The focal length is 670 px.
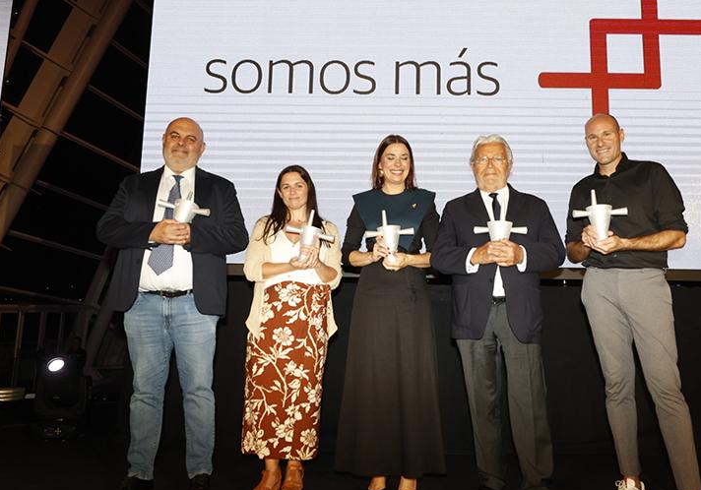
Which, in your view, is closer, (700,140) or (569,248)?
(569,248)

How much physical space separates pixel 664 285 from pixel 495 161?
819 millimetres

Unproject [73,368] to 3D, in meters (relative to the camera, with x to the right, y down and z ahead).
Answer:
(-1.68, 0.74, 4.22)

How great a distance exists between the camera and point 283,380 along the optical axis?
2.86 m

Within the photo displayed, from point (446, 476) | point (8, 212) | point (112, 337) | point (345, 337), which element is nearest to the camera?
point (446, 476)

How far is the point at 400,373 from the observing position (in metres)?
2.84

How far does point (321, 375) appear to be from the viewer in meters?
2.94

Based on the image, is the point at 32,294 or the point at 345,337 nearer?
the point at 345,337

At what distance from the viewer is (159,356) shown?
2.87 metres

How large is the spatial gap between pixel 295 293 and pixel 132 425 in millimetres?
855

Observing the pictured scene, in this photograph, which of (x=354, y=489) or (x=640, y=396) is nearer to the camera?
(x=354, y=489)

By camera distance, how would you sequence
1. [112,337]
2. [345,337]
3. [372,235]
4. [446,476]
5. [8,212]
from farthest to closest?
[112,337]
[8,212]
[345,337]
[446,476]
[372,235]

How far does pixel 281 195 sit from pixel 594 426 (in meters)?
2.19

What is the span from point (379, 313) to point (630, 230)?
1.07 metres

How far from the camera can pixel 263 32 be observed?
12.6ft

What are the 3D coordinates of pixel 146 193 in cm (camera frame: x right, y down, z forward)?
(-88, -23, 295)

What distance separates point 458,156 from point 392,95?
513 mm

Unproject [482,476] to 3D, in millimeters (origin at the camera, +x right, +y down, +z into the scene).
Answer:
(534, 927, 2721)

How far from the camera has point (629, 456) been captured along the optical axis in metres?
2.57

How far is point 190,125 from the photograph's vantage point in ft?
9.81

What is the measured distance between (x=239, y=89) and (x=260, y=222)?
115 cm

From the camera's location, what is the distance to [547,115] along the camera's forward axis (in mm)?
3669

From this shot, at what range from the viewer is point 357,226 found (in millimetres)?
2922
